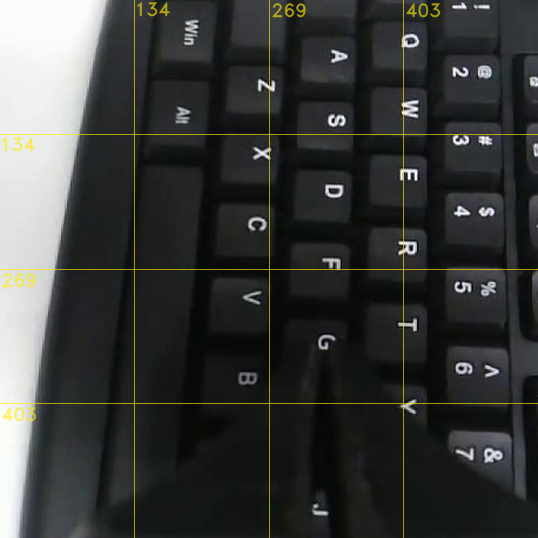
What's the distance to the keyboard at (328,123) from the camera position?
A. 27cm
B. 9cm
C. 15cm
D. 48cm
C

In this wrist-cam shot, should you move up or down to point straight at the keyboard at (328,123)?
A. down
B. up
B

